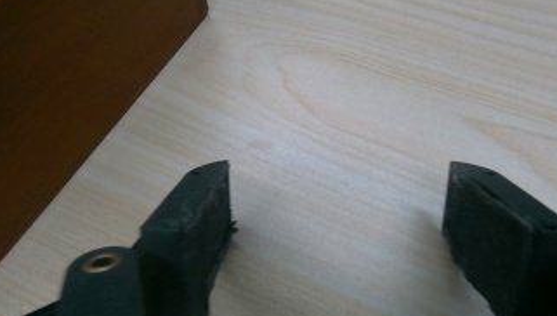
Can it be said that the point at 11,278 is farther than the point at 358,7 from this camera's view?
No

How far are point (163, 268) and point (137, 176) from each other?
0.06 metres

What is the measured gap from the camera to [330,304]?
9.7 centimetres

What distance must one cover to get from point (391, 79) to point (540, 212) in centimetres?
8.1

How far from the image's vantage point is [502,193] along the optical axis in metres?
0.07

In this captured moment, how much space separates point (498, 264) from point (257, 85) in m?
0.10

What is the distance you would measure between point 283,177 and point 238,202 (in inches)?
0.61

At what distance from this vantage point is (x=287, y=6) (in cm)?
15.6

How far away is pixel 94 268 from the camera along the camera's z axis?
62 mm

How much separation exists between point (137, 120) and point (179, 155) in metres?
0.02

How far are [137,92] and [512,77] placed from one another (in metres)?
0.13

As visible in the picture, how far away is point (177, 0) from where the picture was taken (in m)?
0.14

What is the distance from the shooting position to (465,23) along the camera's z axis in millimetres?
145

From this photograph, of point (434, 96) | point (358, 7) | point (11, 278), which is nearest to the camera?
point (11, 278)

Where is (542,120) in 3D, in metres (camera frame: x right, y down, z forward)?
(0.089, -0.013, 0.120)

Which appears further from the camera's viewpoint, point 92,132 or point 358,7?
point 358,7

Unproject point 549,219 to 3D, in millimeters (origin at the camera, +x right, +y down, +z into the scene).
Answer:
(46, 11, 61)

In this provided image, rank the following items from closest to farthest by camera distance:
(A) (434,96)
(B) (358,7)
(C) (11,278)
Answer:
1. (C) (11,278)
2. (A) (434,96)
3. (B) (358,7)

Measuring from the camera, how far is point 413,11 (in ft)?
0.49

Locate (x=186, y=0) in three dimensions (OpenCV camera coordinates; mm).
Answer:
(-34, -58, 142)

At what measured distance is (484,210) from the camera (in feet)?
0.23

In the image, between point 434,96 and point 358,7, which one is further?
point 358,7

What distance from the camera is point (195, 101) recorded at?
0.13 meters
